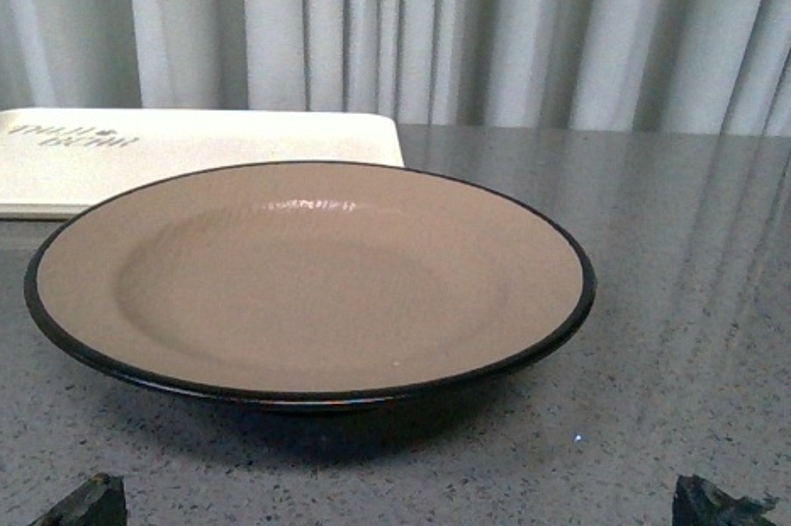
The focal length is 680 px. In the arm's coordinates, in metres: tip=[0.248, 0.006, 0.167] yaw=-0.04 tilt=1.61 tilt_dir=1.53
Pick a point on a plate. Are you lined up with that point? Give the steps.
Plate: pixel (279, 285)
Spot straight below the gripper: below the picture
Error right in the picture ≈ -0.035 m
Error up in the picture ≈ 0.216 m
Picture right, in the arm's axes = (cos(yaw), sin(yaw)) = (cos(-0.04), sin(-0.04)) = (0.999, -0.040)
Picture up, in the arm's axes = (-sin(yaw), cos(yaw)) = (0.040, 0.999)
Move = error right × picture right + error up × picture up = -0.035 × (0.999, -0.040) + 0.216 × (0.040, 0.999) = (-0.026, 0.217) m
Goal = tip + move = (0.248, 0.006) + (-0.026, 0.217) = (0.222, 0.223) m
Distance to move = √((-0.026)² + 0.217²) = 0.219 m
Lined up (within 0.02 m)? 0.219 ≥ 0.02, so no
